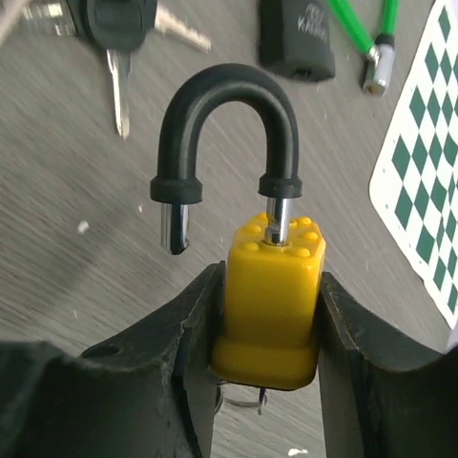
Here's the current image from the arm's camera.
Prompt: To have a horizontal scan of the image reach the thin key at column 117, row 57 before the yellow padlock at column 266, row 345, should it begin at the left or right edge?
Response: left

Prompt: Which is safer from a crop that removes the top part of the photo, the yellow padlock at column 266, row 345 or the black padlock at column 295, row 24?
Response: the yellow padlock

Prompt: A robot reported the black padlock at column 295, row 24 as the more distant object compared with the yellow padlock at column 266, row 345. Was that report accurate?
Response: yes

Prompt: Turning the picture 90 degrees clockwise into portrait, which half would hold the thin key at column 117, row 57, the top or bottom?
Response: top

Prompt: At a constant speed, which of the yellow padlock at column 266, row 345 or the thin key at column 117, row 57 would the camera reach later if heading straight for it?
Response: the thin key

